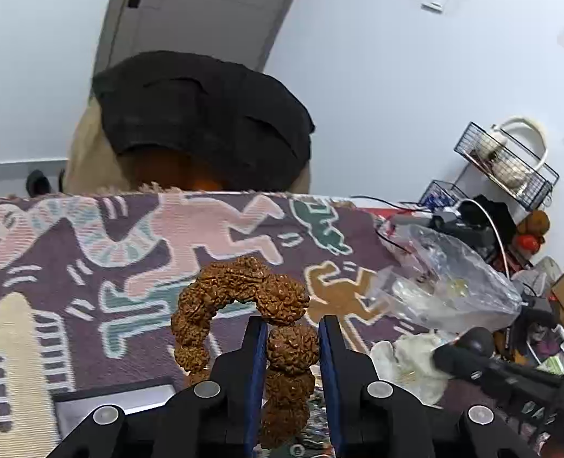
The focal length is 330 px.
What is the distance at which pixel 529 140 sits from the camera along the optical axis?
0.70m

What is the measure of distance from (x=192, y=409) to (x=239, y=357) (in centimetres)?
2.8

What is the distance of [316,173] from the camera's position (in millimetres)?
1416

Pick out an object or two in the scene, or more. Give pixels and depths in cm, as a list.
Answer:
- black coat (207,117): 62.1 cm

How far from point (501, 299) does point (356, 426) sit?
515 mm

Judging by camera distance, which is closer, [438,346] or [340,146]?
[438,346]

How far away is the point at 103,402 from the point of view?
0.689 feet

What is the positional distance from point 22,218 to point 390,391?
43.4cm

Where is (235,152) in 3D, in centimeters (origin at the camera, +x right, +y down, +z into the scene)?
(-9.2, -15.0, 64.4)

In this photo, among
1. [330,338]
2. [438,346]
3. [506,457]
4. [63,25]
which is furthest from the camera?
[63,25]

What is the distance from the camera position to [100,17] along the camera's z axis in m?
1.07

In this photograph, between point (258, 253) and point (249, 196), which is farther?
point (249, 196)

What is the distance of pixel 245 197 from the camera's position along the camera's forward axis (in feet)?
1.68

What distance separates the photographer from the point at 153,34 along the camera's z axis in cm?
125.9

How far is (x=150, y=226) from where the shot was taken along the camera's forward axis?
421 mm

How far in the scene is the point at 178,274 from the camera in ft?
1.29

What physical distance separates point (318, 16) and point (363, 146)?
70.1 cm

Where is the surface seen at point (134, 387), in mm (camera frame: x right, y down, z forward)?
(-117, 123, 224)
